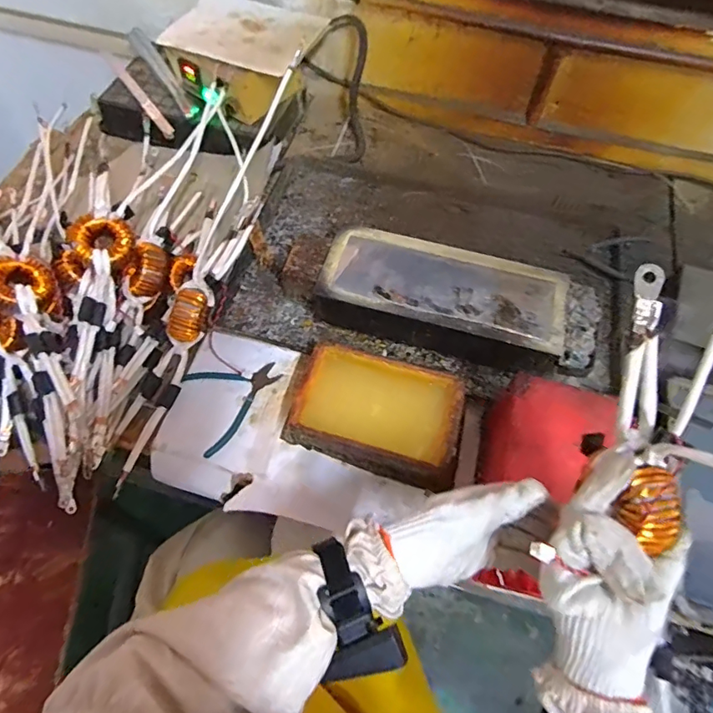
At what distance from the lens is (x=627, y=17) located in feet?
2.676

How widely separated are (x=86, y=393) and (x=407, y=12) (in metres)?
0.830

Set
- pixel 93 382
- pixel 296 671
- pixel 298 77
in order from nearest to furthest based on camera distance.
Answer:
1. pixel 296 671
2. pixel 93 382
3. pixel 298 77

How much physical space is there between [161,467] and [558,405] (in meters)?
0.496

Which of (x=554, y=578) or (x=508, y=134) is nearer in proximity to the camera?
(x=554, y=578)

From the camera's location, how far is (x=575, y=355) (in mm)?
642

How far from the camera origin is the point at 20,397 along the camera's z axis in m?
0.681

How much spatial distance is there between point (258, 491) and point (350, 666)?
28.0cm

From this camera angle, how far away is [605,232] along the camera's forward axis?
0.866 metres

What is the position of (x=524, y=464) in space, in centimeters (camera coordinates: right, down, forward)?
(18.2, 11.7, 53.4)

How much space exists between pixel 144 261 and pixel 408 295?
1.233 feet

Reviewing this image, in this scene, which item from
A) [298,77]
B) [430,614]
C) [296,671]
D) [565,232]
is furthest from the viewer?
[430,614]

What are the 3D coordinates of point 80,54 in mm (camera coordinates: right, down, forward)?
(-643, -704, 1148)

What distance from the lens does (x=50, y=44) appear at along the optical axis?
3.808 feet

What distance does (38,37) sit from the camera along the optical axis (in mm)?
1148

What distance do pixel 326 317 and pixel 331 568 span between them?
39.1 centimetres

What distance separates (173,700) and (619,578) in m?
0.306

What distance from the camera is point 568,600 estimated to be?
33.5 centimetres

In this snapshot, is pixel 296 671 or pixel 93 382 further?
pixel 93 382

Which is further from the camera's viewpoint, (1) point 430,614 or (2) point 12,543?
(1) point 430,614

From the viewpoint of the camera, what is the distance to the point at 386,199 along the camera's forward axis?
894 mm

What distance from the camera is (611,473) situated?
14.12 inches

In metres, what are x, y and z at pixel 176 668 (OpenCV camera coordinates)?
(-0.120, 0.207, 0.327)
